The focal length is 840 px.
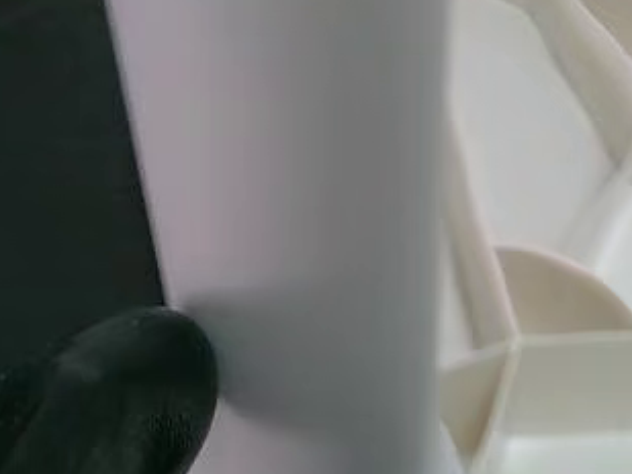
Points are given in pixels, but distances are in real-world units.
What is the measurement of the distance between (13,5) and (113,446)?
14.53 inches

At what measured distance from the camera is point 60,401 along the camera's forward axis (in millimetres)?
70

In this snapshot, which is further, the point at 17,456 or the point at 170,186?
the point at 170,186

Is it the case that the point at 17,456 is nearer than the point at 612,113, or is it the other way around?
the point at 17,456

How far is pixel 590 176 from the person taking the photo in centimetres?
25.2

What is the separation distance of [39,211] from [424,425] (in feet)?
0.611

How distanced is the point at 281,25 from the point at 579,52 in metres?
0.251

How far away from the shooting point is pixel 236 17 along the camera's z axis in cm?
8.0

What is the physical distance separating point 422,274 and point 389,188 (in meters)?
0.014

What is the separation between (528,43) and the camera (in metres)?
0.325

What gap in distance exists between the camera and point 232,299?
9.6 centimetres

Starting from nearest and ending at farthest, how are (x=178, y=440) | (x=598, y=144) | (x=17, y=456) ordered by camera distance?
1. (x=17, y=456)
2. (x=178, y=440)
3. (x=598, y=144)

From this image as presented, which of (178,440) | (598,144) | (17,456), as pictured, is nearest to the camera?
(17,456)

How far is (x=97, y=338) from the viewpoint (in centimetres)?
8.3

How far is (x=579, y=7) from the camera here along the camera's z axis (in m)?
0.321

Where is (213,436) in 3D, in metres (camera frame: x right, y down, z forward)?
(-0.013, 0.026, 0.108)

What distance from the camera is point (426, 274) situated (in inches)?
3.97

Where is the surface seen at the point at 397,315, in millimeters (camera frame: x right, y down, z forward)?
(10, 10, 99)

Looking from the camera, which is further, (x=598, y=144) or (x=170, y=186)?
(x=598, y=144)

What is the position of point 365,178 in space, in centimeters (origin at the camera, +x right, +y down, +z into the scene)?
(0.5, -0.6, 8.9)

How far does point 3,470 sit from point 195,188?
1.49 inches

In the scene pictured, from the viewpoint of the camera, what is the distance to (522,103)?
28.8 cm
